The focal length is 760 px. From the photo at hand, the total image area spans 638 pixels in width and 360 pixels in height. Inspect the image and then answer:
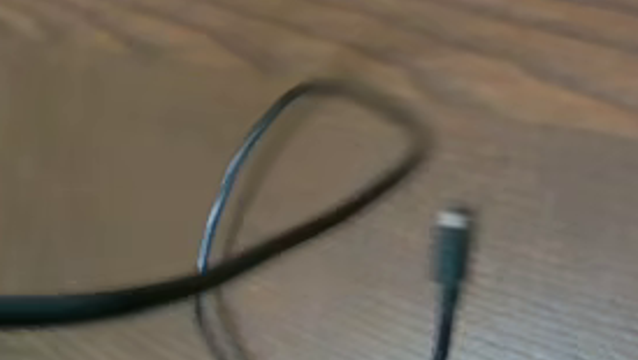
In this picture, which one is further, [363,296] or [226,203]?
[226,203]

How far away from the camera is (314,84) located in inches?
13.57

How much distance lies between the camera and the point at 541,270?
283 mm

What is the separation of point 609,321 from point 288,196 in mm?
140

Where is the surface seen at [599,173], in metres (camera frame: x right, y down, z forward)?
(0.095, -0.001, 0.279)

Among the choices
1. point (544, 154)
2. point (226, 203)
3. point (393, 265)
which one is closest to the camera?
point (544, 154)

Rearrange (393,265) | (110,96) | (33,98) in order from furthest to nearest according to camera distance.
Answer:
(33,98) > (110,96) > (393,265)

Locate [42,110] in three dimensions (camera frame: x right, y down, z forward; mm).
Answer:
(-167, -43, 443)

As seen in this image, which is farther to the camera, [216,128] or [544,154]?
[216,128]

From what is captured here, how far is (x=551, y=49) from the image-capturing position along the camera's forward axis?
0.294 m

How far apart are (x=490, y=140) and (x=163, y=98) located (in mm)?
173

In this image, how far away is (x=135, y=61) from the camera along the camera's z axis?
40.5cm

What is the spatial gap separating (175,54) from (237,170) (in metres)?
0.077

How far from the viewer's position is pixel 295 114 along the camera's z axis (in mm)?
348

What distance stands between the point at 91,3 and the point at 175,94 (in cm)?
9.2

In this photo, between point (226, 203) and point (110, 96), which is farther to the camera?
point (110, 96)

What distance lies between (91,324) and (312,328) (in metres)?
0.141

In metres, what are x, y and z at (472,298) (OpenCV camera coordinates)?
(0.057, 0.045, 0.294)

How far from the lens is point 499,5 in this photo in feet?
1.004

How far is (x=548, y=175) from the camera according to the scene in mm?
287

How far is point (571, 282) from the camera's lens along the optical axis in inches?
10.94

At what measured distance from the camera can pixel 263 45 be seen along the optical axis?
0.363 meters

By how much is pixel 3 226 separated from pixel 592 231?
33.8cm
